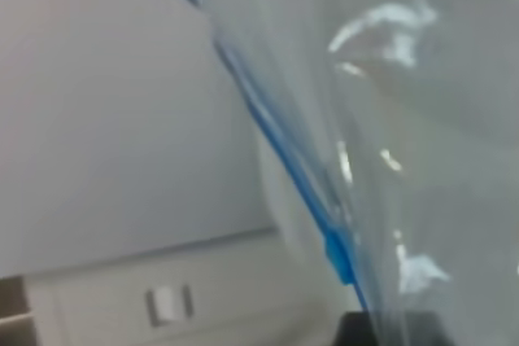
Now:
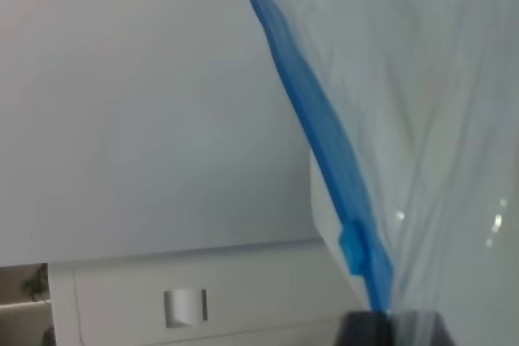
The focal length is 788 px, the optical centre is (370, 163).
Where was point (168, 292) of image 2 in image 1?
[149, 291]
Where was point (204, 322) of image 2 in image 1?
[190, 317]
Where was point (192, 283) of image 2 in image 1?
[174, 281]
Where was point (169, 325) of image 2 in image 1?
[155, 324]
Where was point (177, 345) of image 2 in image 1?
[167, 342]
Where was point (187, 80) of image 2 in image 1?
[117, 80]
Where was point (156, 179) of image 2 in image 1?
[101, 183]
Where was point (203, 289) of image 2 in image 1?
[185, 285]
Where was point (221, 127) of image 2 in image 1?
[159, 124]
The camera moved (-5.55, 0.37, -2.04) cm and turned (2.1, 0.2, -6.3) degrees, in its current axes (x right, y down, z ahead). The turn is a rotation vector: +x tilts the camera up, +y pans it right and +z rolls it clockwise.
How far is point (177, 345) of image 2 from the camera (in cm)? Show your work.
In image 1: (167, 342)
Lens distortion: small
Without the rotation = (167, 342) rotated by (-2.1, -0.2, 6.3) degrees = (142, 349)
Disparity in x = 142 - 177 = -35 px
Pixels from centre = 142 - 370 = -228 px
Depth = (focal length * move right - pixels from centre * move ahead) / disparity = (788 * (-5.55) - (-228) * (-2.04)) / (-35) = (-4373.4 - 465.12) / (-35) = -4838.52 / (-35) = 138.2 cm
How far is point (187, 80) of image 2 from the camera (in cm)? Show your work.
In image 1: (117, 80)
Lens distortion: small
Without the rotation = (117, 80) rotated by (-2.1, -0.2, 6.3) degrees = (124, 82)
Disparity in x = 124 - 187 = -63 px
Pixels from centre = 124 - 370 = -246 px
Depth = (focal length * move right - pixels from centre * move ahead) / disparity = (788 * (-5.55) - (-246) * (-2.04)) / (-63) = (-4373.4 - 501.84) / (-63) = -4875.24 / (-63) = 77.4 cm
